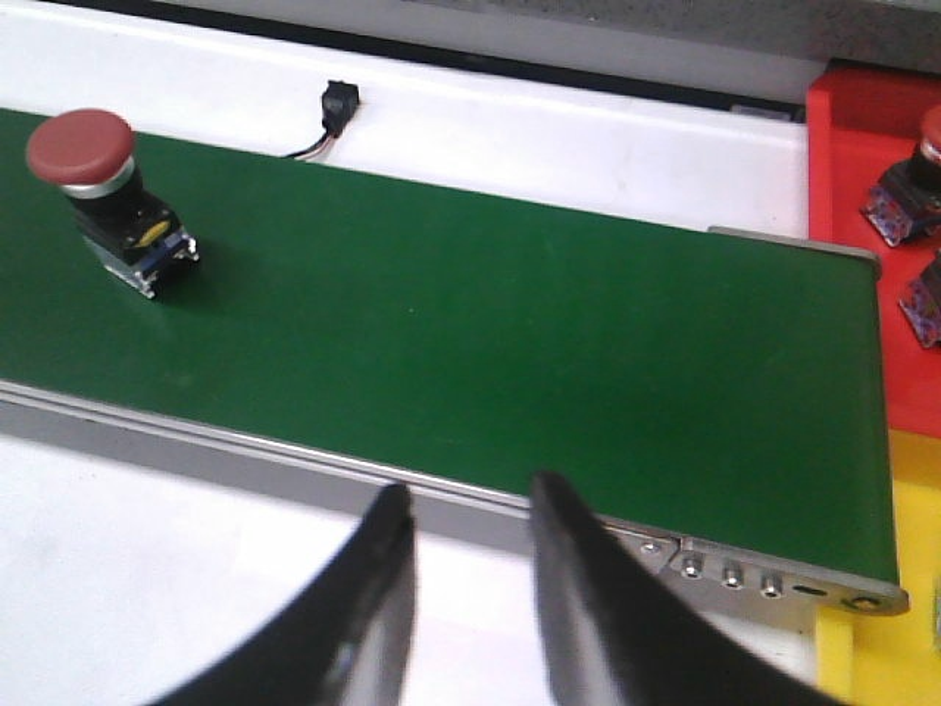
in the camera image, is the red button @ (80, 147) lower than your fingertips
no
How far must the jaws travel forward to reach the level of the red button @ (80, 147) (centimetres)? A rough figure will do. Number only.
18
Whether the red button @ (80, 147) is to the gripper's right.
no
